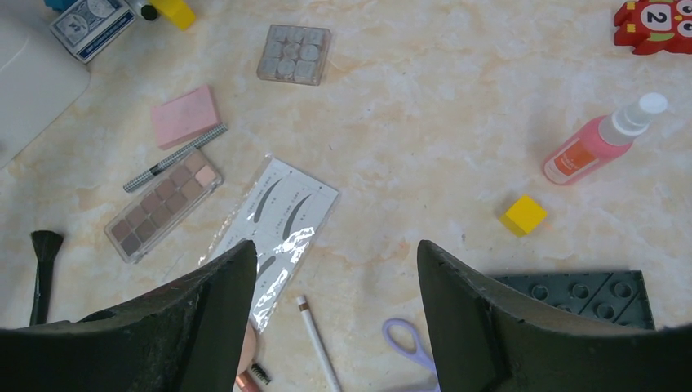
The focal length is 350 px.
> If this photo were rotated 180 degrees, which side of the yellow block near (525, 216) would the grey round-celled palette near (294, 55) be on: left or right?
right
> Along the camera's left-right direction, which way would the yellow block near (525, 216) have to move to get closer to the grey round-celled palette near (294, 55): left or right?
left
> If the grey round-celled palette near (294, 55) and the yellow block near (525, 216) were each packed in a box cut exactly to size, which box would the grey round-celled palette near (294, 55) go into, the smaller box or the bigger box?
the bigger box
